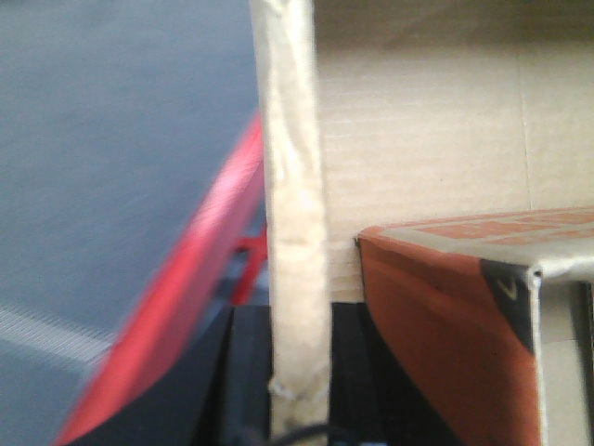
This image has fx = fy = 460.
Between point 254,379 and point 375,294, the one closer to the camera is point 254,379.
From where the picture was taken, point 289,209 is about 84 mm away.
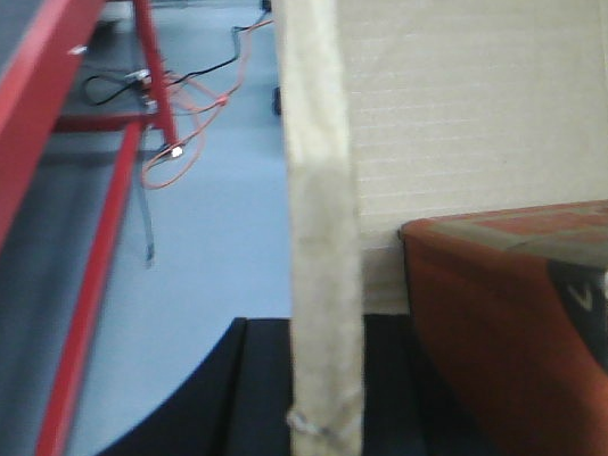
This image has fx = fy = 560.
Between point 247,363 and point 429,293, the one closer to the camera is point 247,363.
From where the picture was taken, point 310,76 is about 75 mm away.
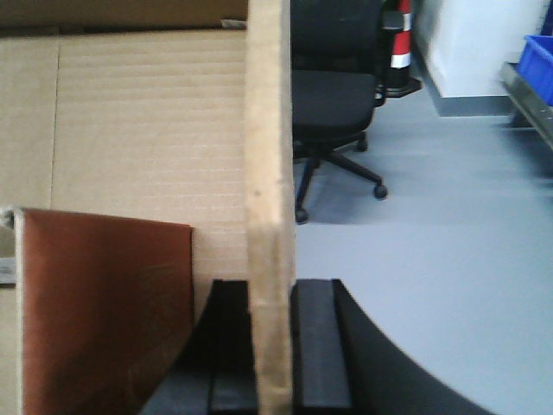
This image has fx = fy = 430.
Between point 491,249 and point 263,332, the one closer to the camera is point 263,332.
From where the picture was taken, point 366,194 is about 1466 mm away.
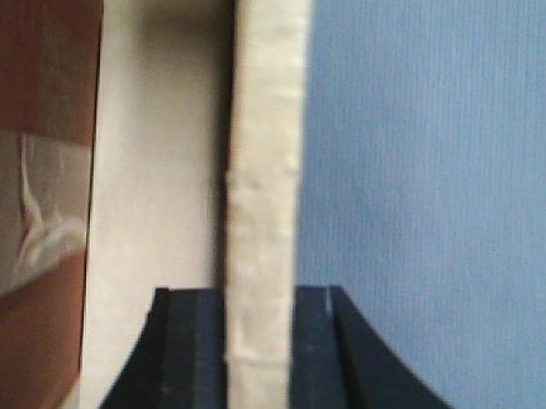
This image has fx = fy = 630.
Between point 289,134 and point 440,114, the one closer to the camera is point 289,134.
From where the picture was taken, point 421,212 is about 282 mm away.
